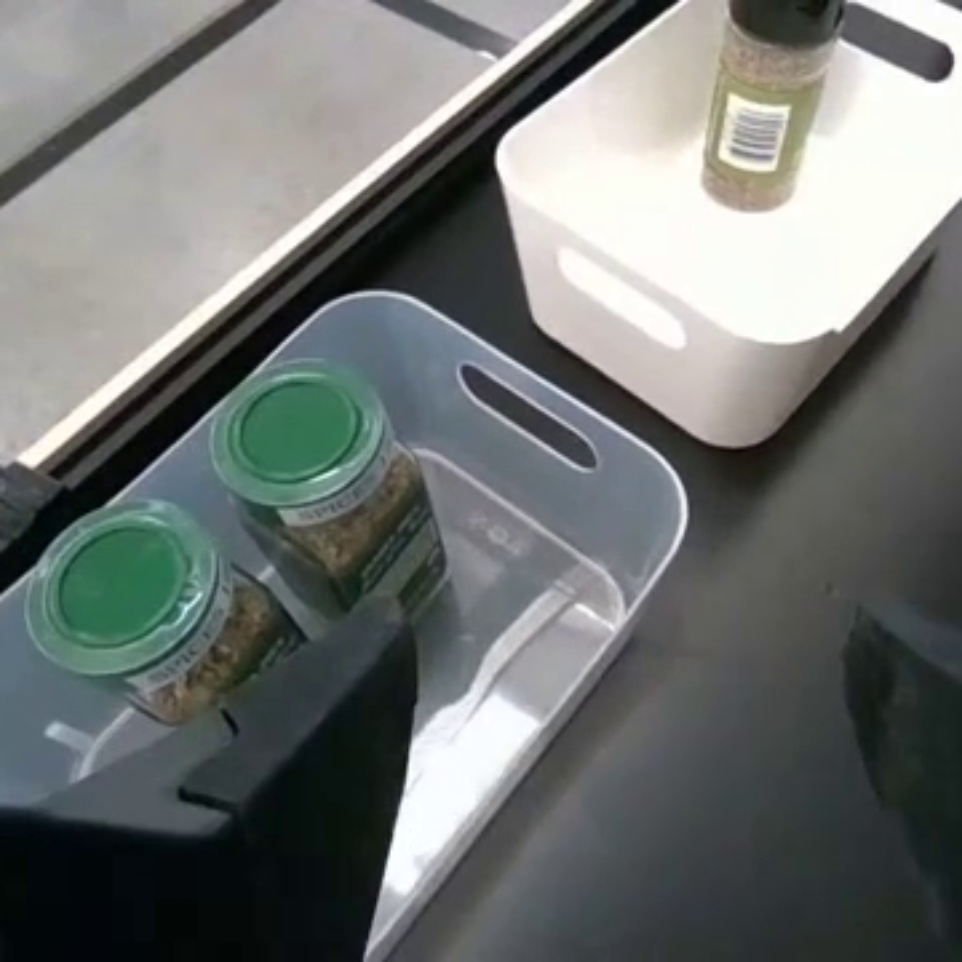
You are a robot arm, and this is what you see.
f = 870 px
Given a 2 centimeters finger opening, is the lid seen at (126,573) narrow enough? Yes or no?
no

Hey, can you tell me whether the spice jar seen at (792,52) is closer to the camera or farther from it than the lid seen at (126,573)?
farther

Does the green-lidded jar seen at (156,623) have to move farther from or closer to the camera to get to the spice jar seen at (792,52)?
farther

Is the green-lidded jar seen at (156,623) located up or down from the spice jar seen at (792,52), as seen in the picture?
down

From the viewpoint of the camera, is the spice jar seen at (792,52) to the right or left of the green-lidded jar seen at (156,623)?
right

